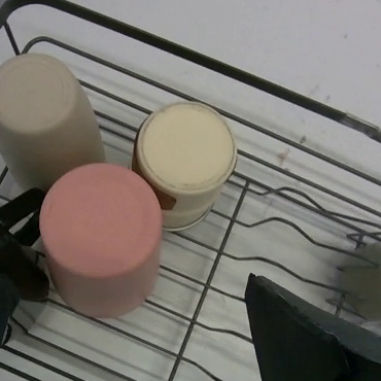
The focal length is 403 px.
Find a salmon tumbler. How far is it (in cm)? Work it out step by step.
Location: (101, 239)
Opposite edges: (41, 241), (161, 241)
Size in pixels = 161 − 41 = 120 px
Physical size ≈ 5.8 cm
Distance = focal length × physical size ÷ size in pixels = 403 × 5.8 ÷ 120 = 19.5 cm
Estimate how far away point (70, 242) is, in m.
0.19
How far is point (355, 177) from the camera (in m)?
0.38
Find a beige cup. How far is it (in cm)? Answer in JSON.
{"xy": [42, 119], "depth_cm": 22.8}
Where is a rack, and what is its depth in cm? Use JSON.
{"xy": [223, 239], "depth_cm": 35.7}
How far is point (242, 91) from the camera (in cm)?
38.9
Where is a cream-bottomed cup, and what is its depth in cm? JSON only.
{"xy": [183, 157], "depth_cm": 25.1}
